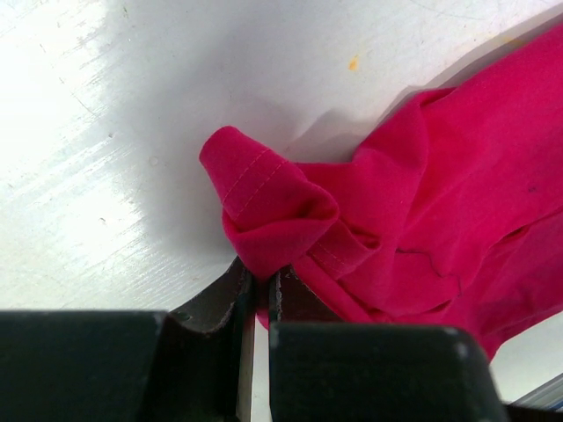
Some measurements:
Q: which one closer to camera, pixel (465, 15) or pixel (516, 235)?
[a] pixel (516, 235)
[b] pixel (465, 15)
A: b
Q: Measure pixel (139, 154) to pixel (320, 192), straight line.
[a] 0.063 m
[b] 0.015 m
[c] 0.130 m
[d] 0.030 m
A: a
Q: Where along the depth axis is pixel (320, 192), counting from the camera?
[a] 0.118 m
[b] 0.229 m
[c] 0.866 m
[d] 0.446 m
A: a
